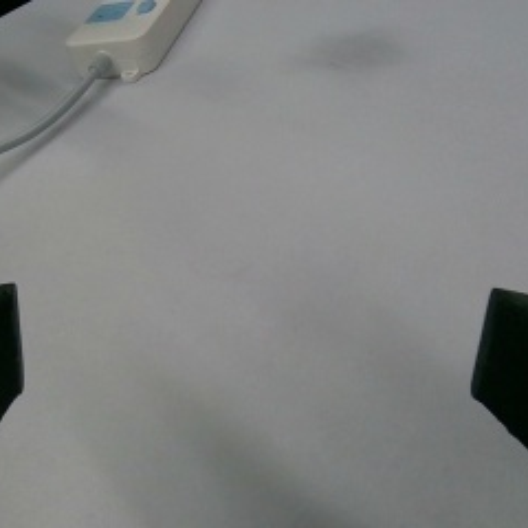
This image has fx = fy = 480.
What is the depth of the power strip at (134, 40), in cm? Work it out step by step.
True span ≈ 8.0 cm
Endpoints: (67, 40), (174, 40)
Span in the image = 174 − 67 = 107 px
Depth = focal length × true span / span in the image = 480 × 8.0 / 107 = 35.9 cm
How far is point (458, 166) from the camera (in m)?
0.217
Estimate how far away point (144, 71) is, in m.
0.348
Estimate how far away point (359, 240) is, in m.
0.203
